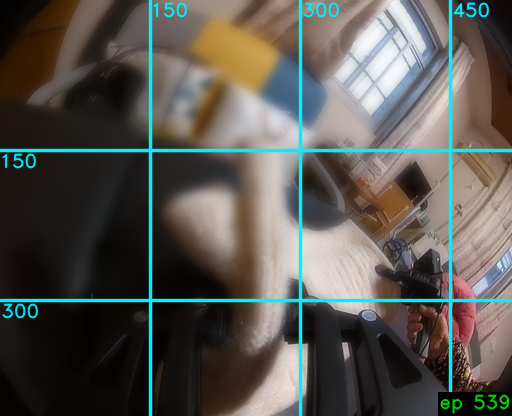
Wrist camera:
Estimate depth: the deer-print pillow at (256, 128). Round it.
74 cm

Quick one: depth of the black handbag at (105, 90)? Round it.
40 cm

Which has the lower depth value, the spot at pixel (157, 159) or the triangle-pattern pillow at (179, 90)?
The spot at pixel (157, 159)

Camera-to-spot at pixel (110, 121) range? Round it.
28 cm

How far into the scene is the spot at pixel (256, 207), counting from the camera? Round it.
11 cm

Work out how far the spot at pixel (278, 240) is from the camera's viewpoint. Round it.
10 cm

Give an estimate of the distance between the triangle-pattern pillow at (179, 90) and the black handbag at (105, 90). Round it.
27 cm

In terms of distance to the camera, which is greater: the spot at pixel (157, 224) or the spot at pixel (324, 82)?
The spot at pixel (324, 82)

